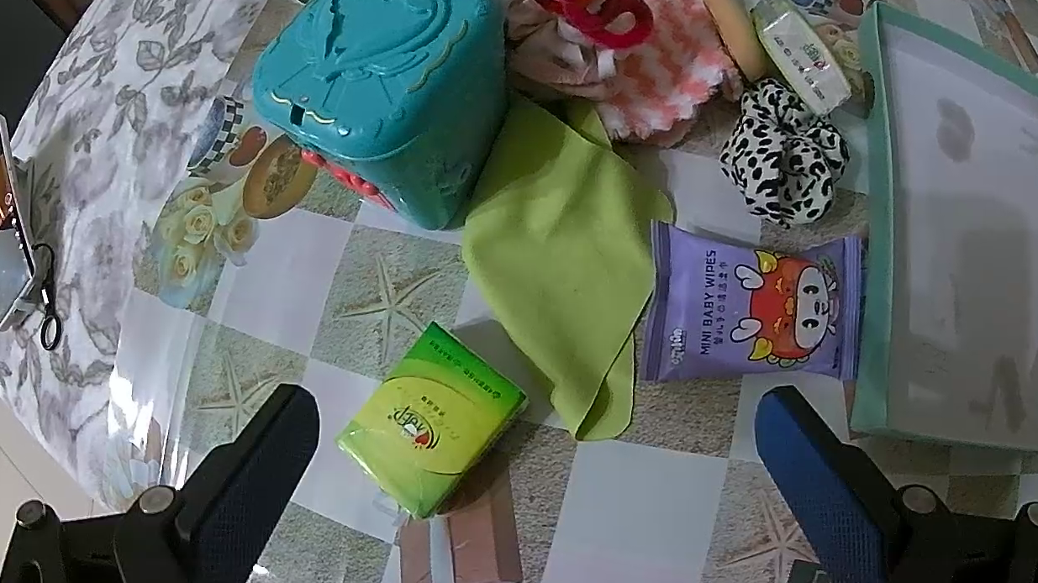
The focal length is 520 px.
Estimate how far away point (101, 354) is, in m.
0.223
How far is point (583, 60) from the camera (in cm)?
19.5
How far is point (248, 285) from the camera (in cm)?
22.7
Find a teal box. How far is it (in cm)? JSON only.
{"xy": [384, 76], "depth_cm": 15.7}
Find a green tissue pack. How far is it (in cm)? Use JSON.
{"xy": [440, 409], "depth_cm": 18.2}
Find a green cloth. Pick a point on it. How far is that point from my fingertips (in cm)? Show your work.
Where the fingertips would meet: at (532, 376), depth ≈ 13.1 cm
Green cloth: at (557, 250), depth ≈ 22.1 cm
Forward = object depth - fingertip depth = 22.1 - 13.1 = 9.0 cm
Right of the fingertips ≈ 1.0 cm
Down from the fingertips ≈ -3.1 cm
Total distance = √(forward² + right² + down²) = √(9.0² + 1.0² + (-3.1)²) = 9.6 cm
